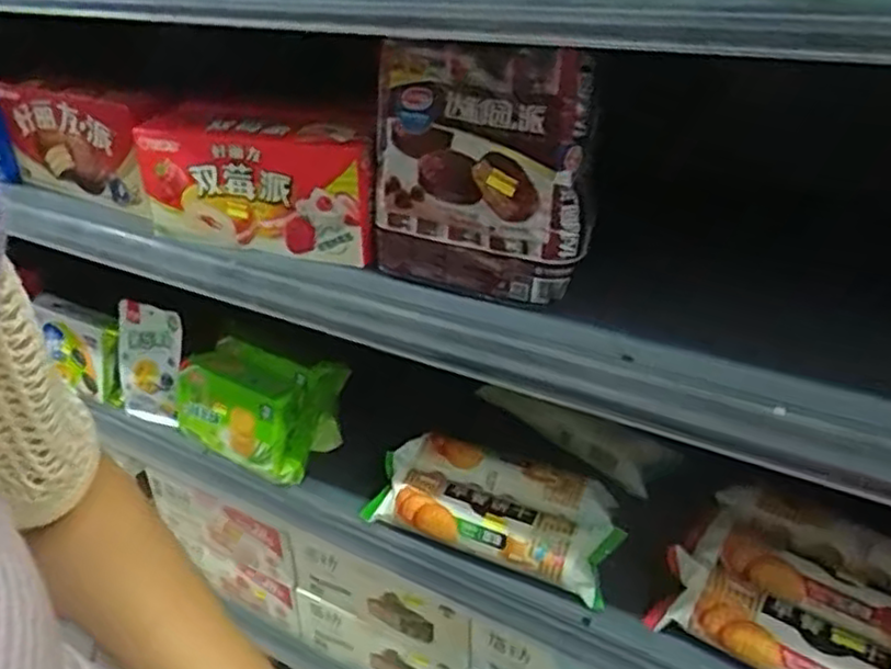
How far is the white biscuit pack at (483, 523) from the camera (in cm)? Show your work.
Opposite edges: (384, 461), (613, 551)
Actual span ~ 24.1 cm
Span in the image = sqrt((613 - 384)**2 + (551 - 461)**2) = 246 px
Focal length ~ 730 px
Depth = focal length * actual span / span in the image = 730 * 24.1 / 246 = 71.5 cm
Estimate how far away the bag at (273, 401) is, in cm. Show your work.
Opposite edges: (175, 397), (342, 439)
Actual span ~ 19.9 cm
Span in the image = sqrt((342 - 175)**2 + (439 - 397)**2) = 172 px
Depth = focal length * actual span / span in the image = 730 * 19.9 / 172 = 84.5 cm
